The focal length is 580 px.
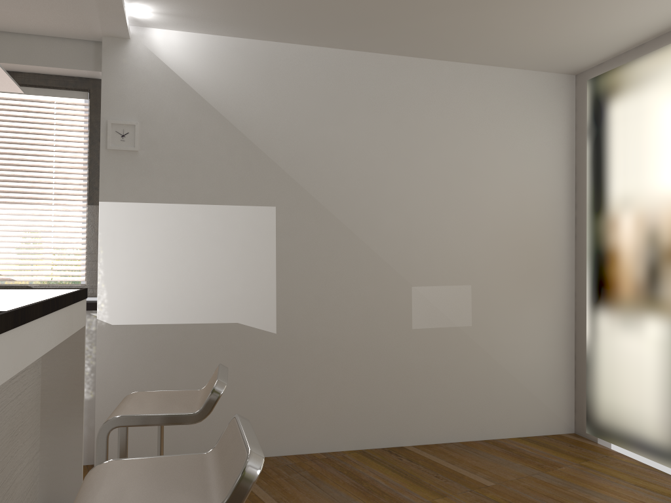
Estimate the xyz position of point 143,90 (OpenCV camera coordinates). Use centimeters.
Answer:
(-121, -101, 365)

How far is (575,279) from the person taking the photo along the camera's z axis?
176 inches

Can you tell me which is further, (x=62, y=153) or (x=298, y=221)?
(x=62, y=153)

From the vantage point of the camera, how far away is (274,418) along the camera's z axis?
12.6ft

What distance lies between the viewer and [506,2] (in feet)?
10.7

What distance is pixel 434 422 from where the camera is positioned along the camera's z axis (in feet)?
13.6

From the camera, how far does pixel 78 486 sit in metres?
3.02

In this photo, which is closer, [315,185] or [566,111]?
[315,185]

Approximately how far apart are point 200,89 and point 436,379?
2.56 meters

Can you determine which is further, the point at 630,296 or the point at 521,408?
the point at 521,408

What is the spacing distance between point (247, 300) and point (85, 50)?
1.88 m

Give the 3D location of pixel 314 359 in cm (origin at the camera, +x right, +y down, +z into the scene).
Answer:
(-14, 73, 391)

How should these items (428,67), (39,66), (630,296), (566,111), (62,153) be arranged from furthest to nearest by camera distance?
(62,153)
(566,111)
(428,67)
(630,296)
(39,66)

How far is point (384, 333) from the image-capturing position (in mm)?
4048

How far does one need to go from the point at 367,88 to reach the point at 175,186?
148 cm

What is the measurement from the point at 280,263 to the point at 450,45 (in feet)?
6.10

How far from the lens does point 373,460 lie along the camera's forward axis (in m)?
3.77

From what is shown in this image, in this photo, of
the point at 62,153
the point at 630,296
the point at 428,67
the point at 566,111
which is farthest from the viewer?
the point at 62,153

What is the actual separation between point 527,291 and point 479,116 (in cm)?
135

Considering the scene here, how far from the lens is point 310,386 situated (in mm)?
3901

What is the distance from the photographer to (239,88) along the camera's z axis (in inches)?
150

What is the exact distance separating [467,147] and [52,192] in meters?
2.87

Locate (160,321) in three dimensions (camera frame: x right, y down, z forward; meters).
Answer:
(-1.10, 0.44, 3.65)
